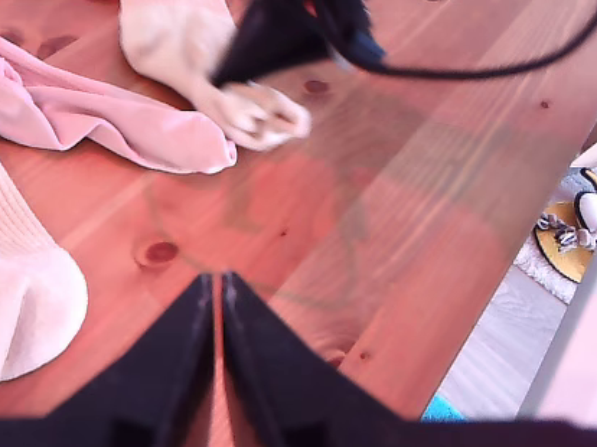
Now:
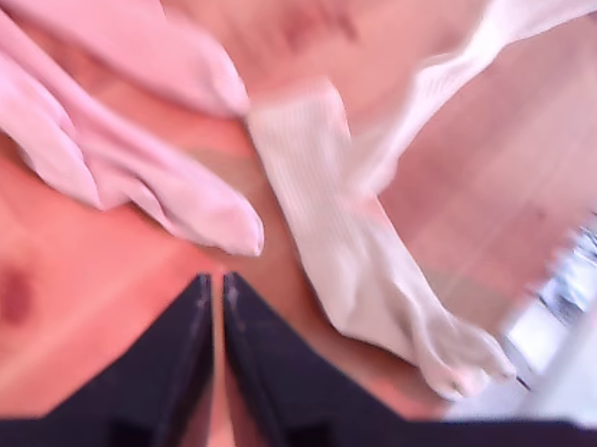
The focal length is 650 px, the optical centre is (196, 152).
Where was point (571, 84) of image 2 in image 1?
out of view
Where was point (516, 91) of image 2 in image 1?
out of view
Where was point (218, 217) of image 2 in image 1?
[185, 135]
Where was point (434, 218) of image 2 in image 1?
[427, 122]
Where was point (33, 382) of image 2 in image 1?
out of view
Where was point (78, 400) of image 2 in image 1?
on the gripper
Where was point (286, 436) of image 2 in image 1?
on the gripper
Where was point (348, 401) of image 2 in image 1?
on the gripper
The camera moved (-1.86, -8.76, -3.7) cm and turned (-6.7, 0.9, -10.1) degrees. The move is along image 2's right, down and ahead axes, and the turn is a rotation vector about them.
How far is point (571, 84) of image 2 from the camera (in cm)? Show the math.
Same point in image 1: out of view, so can't triangulate
Depth ≈ 55.1 cm
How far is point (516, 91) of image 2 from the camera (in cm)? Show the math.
Same point in image 1: out of view, so can't triangulate
Depth ≈ 52.9 cm
